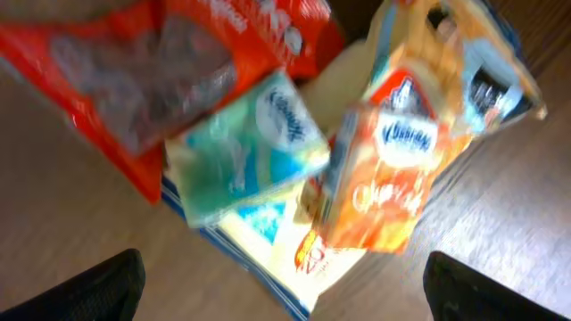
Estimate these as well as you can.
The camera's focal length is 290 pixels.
Between the pale flat packet seen at <294, 245> and the red packet seen at <134, 72>, the one that comes first in depth is the red packet.
The teal tissue pack seen at <250, 142> has a depth from the camera of 141 millimeters.
The camera is separated from the orange packet seen at <392, 169> by 143 millimeters.
